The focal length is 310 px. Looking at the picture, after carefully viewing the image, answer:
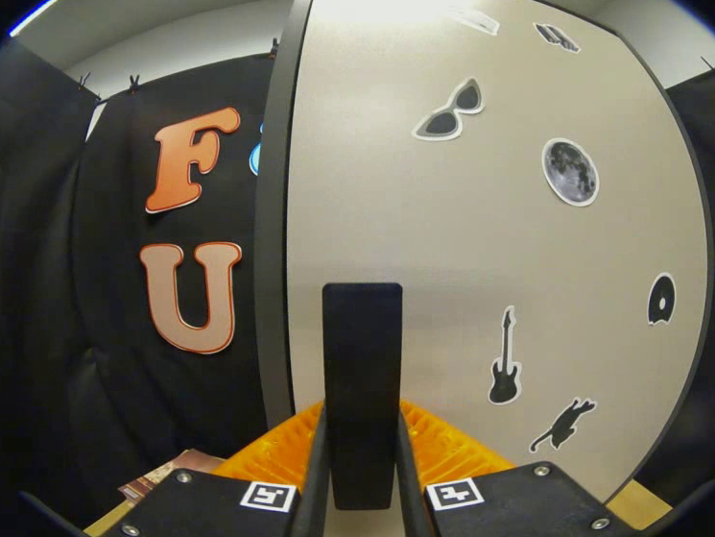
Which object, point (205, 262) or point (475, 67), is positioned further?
point (205, 262)

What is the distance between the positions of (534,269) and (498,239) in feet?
0.089

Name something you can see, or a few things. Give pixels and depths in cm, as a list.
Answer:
- sticker-decorated shoe cabinet door (470, 250): 14.8 cm

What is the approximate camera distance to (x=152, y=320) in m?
0.669

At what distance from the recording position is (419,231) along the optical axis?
149 millimetres

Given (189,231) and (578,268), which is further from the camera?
(189,231)

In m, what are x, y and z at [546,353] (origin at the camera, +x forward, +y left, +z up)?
(0.146, -0.105, -0.054)

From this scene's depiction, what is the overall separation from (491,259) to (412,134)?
8.4 cm

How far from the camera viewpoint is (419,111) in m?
0.148

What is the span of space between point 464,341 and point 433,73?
17.3 centimetres

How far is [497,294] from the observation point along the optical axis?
0.484 feet

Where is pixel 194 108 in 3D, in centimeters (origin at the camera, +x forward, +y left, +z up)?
(67.4, 45.1, 50.7)

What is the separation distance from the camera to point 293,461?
89 millimetres

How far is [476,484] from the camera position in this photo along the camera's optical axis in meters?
0.061

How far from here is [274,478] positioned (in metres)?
0.076

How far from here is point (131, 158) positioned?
670mm

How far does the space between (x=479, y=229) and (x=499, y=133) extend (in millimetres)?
65

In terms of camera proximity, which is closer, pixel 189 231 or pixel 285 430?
pixel 285 430
